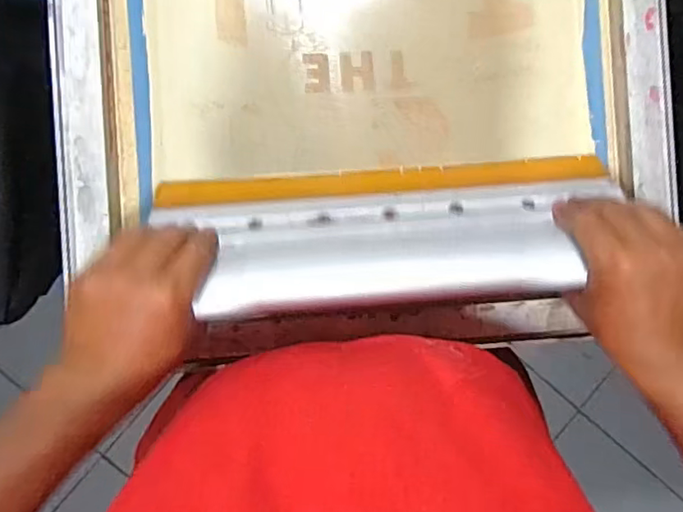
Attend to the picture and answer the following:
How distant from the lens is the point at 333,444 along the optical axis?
294 millimetres

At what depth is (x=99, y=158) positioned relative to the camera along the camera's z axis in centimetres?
43.8

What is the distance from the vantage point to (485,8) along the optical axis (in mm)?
460

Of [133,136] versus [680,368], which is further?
[133,136]

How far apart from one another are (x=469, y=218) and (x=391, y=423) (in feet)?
0.56

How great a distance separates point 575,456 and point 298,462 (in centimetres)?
38.7

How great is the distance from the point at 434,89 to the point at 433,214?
0.367 ft

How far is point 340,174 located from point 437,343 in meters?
0.15

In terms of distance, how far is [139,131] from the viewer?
462 millimetres

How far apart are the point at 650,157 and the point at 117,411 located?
16.60 inches

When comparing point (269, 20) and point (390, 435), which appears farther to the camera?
point (269, 20)

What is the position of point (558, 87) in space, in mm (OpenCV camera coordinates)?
(180, -139, 465)

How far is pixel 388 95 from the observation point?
1.509ft

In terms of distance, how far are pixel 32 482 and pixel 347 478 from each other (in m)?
0.20

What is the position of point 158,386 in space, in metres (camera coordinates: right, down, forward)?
(-0.115, 0.083, 0.375)

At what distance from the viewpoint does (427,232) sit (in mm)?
408

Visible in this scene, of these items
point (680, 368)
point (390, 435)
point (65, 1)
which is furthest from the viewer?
point (65, 1)

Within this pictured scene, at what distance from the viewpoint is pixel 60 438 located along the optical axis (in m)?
0.35

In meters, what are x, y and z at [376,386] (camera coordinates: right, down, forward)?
(0.021, 0.076, 0.334)

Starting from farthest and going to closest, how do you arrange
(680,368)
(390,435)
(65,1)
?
(65,1) > (680,368) > (390,435)

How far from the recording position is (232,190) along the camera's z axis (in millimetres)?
457

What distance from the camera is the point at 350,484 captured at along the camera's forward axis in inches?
10.64
